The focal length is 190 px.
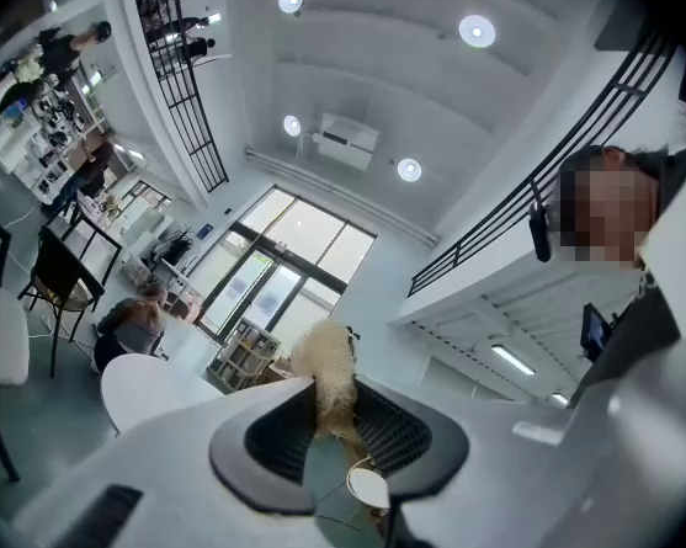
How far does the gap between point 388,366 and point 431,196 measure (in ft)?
14.692

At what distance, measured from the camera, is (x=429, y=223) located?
5.230m

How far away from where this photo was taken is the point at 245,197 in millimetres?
5045

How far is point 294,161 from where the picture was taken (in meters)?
5.366

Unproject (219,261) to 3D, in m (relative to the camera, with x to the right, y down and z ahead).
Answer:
(-3.323, -0.376, 4.446)

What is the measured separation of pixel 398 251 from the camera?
5.123 m

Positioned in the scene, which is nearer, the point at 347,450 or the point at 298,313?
the point at 347,450

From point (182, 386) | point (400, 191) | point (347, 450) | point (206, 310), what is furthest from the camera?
point (400, 191)

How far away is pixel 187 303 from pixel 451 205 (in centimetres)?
686.6

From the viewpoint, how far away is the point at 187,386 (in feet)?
1.656

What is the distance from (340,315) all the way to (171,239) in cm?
470.3

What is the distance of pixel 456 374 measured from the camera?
160.74 inches

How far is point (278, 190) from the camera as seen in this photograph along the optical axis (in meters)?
5.797

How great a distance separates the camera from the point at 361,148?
4295mm

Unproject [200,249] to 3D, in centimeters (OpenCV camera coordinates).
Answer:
(-363.8, -68.6, 401.1)

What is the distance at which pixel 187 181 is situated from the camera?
144.74 inches

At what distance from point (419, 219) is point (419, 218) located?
0.055 metres

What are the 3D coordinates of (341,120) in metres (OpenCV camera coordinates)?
(0.012, -3.769, 3.863)

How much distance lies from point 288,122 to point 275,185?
6.808ft

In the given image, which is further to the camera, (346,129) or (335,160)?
(335,160)

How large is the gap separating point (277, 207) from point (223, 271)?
258.2 cm

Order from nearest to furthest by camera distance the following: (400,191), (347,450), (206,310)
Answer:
1. (347,450)
2. (206,310)
3. (400,191)

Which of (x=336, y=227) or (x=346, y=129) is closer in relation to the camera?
(x=346, y=129)
